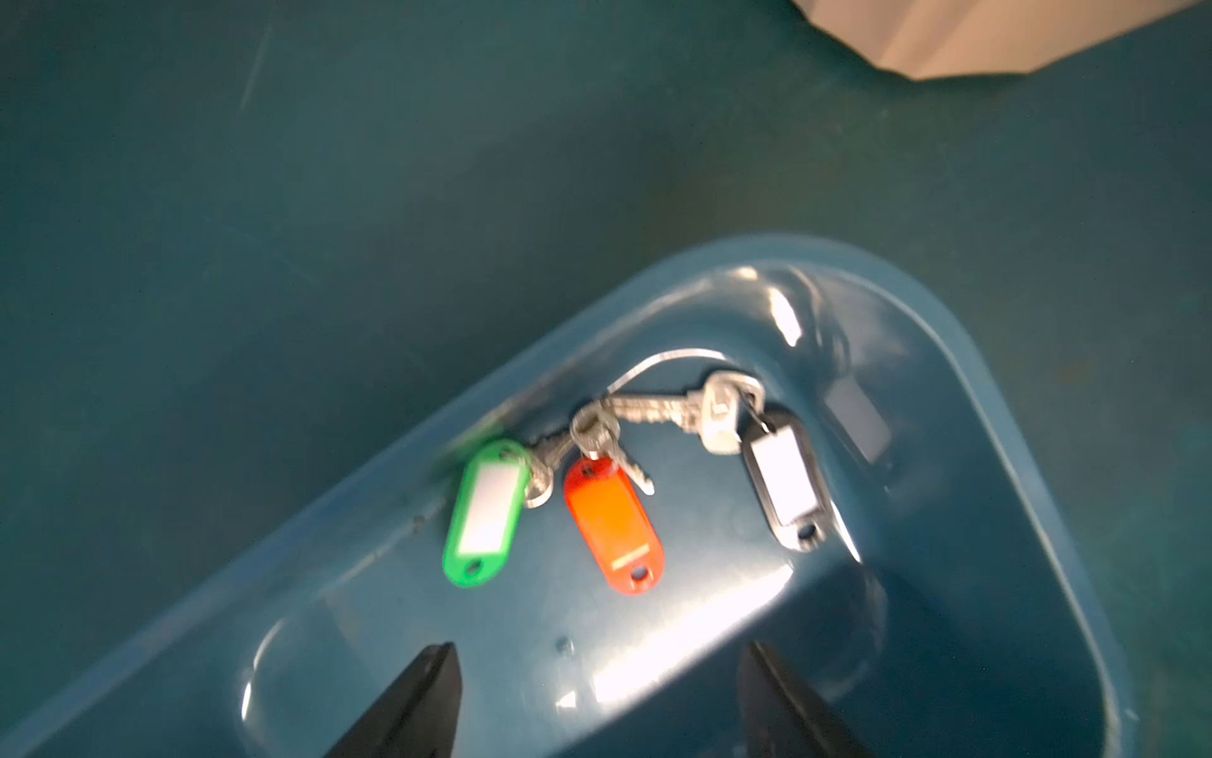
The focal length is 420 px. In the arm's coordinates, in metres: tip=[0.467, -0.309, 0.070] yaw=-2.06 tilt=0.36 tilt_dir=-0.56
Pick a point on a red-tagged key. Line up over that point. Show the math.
Red-tagged key: at (612, 530)
Spot straight below the gripper: (595, 550)
Gap right in the picture ≈ 0.006 m
Gap up in the picture ≈ 0.006 m
Picture right, in the arm's axes = (cos(yaw), sin(yaw)) = (cos(-2.06), sin(-2.06)) = (-0.470, -0.883)
Picture up, in the arm's axes = (-sin(yaw), cos(yaw)) = (0.883, -0.470)
Move = gap right * picture right + gap up * picture up = 0.006 * (-0.470, -0.883) + 0.006 * (0.883, -0.470) = (0.002, -0.008) m
New position = tip + move = (0.467, -0.309) + (0.002, -0.008) = (0.469, -0.317) m
Distance to move = sqrt(0.002^2 + (-0.008)^2) = 0.008 m
Lined up before moving (within 0.02 m)? 0.008 < 0.02, so yes
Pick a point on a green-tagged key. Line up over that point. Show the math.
Green-tagged key: at (486, 511)
Spot straight below the gripper: (595, 550)
Gap right in the picture ≈ -0.033 m
Gap up in the picture ≈ 0.015 m
Picture right, in the arm's axes = (cos(yaw), sin(yaw)) = (cos(-2.06), sin(-2.06)) = (-0.470, -0.883)
Picture up, in the arm's axes = (-sin(yaw), cos(yaw)) = (0.883, -0.470)
Move = gap right * picture right + gap up * picture up = -0.033 * (-0.470, -0.883) + 0.015 * (0.883, -0.470) = (0.029, 0.022) m
New position = tip + move = (0.467, -0.309) + (0.029, 0.022) = (0.496, -0.287) m
Distance to move = sqrt(0.029^2 + 0.022^2) = 0.036 m
Lined up before moving (within 0.02 m)? 0.036 >= 0.02, so no
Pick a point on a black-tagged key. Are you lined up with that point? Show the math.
Black-tagged key: at (783, 478)
Spot straight below the gripper: (595, 550)
Gap right in the picture ≈ 0.062 m
Gap up in the picture ≈ 0.023 m
Picture right, in the arm's axes = (cos(yaw), sin(yaw)) = (cos(-2.06), sin(-2.06)) = (-0.470, -0.883)
Picture up, in the arm's axes = (-sin(yaw), cos(yaw)) = (0.883, -0.470)
Move = gap right * picture right + gap up * picture up = 0.062 * (-0.470, -0.883) + 0.023 * (0.883, -0.470) = (-0.009, -0.066) m
New position = tip + move = (0.467, -0.309) + (-0.009, -0.066) = (0.458, -0.375) m
Distance to move = sqrt((-0.009)^2 + (-0.066)^2) = 0.067 m
Lined up (within 0.02 m)? 0.067 >= 0.02, so no
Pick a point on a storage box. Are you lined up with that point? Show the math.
Storage box: at (977, 371)
Spot straight below the gripper: (595, 550)
Gap right in the picture ≈ 0.081 m
Gap up in the picture ≈ 0.057 m
Picture right, in the arm's axes = (cos(yaw), sin(yaw)) = (cos(-2.06), sin(-2.06)) = (-0.470, -0.883)
Picture up, in the arm's axes = (-sin(yaw), cos(yaw)) = (0.883, -0.470)
Move = gap right * picture right + gap up * picture up = 0.081 * (-0.470, -0.883) + 0.057 * (0.883, -0.470) = (0.012, -0.098) m
New position = tip + move = (0.467, -0.309) + (0.012, -0.098) = (0.479, -0.407) m
Distance to move = sqrt(0.012^2 + (-0.098)^2) = 0.099 m
Lined up (within 0.02 m)? 0.099 >= 0.02, so no
